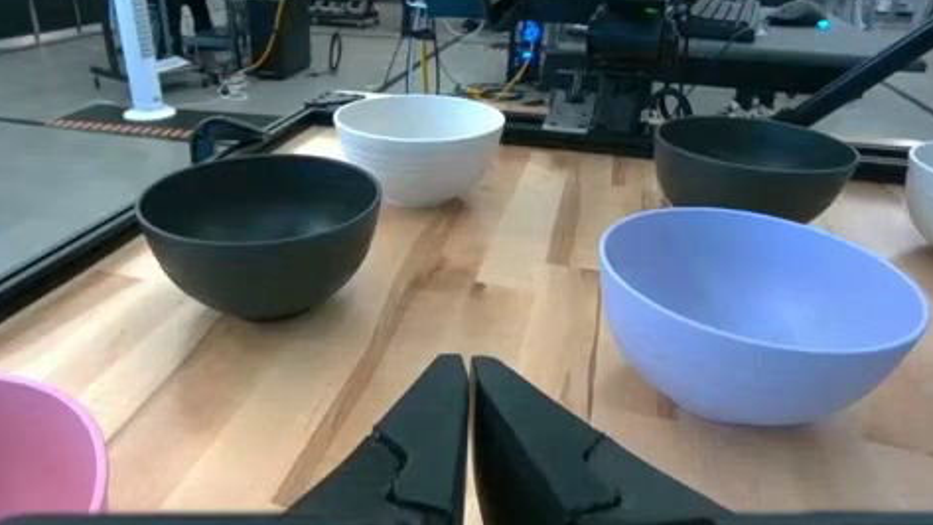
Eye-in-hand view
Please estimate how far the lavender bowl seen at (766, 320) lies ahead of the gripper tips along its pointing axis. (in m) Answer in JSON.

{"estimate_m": 0.226}

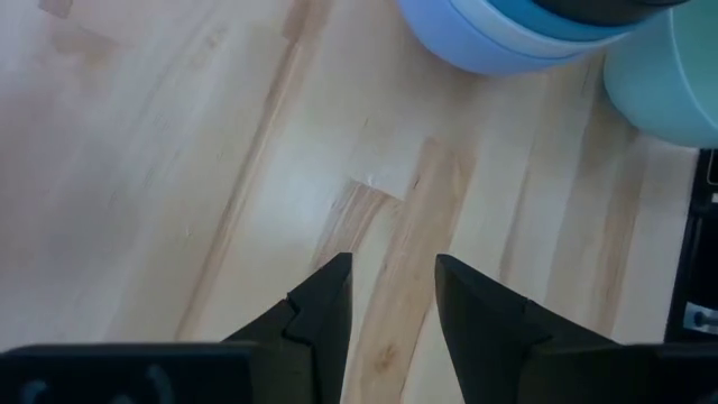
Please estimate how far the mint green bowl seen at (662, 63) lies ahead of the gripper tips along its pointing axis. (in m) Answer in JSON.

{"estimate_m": 0.155}

